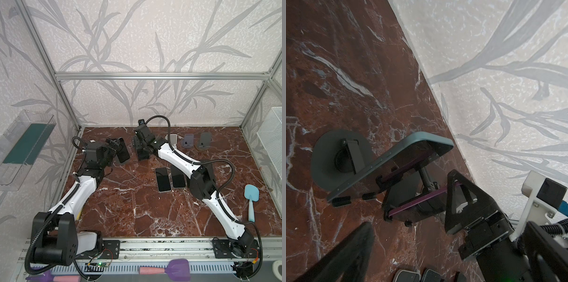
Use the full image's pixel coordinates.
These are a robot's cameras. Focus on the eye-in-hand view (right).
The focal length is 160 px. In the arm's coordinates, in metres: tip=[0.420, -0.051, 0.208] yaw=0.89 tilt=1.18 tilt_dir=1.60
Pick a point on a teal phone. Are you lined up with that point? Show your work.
Teal phone: pixel (389, 168)
Where the gripper would land, going straight down: (299, 203)
Error right in the picture ~ 0.023 m
Error up in the picture ~ 0.037 m
Picture right, in the arm's axes = (cos(yaw), sin(yaw)) = (cos(0.89), sin(0.89)) = (0.629, 0.777)
Picture up, in the arm's axes = (-sin(yaw), cos(yaw)) = (-0.777, 0.629)
Move = error right * picture right + error up * picture up = 0.023 * (0.629, 0.777) + 0.037 * (-0.777, 0.629) = (-0.014, 0.041) m
Goal = tip + move = (0.420, -0.051) + (-0.014, 0.041) = (0.406, -0.010) m
Length of the move = sqrt((-0.014)**2 + 0.041**2) = 0.043 m
Lined up (within 0.02 m)? 0.043 >= 0.02, so no
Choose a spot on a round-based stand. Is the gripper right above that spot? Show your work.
Round-based stand: pixel (328, 156)
Where the gripper would land, going straight down: (299, 203)
Error right in the picture ~ 0.023 m
Error up in the picture ~ 0.053 m
Picture right, in the arm's axes = (cos(yaw), sin(yaw)) = (cos(0.89), sin(0.89)) = (0.629, 0.777)
Picture up, in the arm's axes = (-sin(yaw), cos(yaw)) = (-0.777, 0.629)
Move = error right * picture right + error up * picture up = 0.023 * (0.629, 0.777) + 0.053 * (-0.777, 0.629) = (-0.027, 0.051) m
Goal = tip + move = (0.420, -0.051) + (-0.027, 0.051) = (0.393, 0.000) m
Length of the move = sqrt((-0.027)**2 + 0.051**2) = 0.058 m
Lined up (within 0.02 m)? 0.058 >= 0.02, so no
